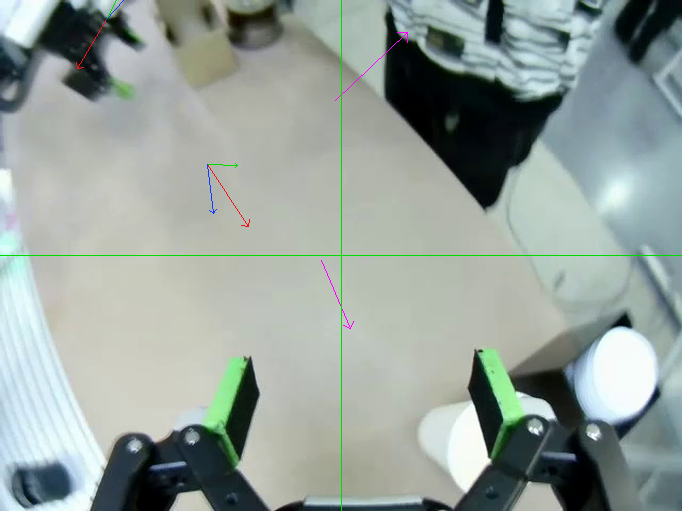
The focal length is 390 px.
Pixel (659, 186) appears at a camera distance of 1644 mm.
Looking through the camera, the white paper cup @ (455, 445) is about 262 mm away.
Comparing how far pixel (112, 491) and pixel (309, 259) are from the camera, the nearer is pixel (112, 491).
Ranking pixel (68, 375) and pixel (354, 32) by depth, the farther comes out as pixel (354, 32).
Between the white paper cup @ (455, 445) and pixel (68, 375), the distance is 474 mm.
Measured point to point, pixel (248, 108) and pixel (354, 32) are 1753 mm apart.
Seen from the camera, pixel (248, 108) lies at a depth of 544 mm.
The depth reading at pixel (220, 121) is 534 mm.
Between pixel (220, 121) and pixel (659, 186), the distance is 2287 mm.
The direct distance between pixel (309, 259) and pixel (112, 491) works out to 408 mm.
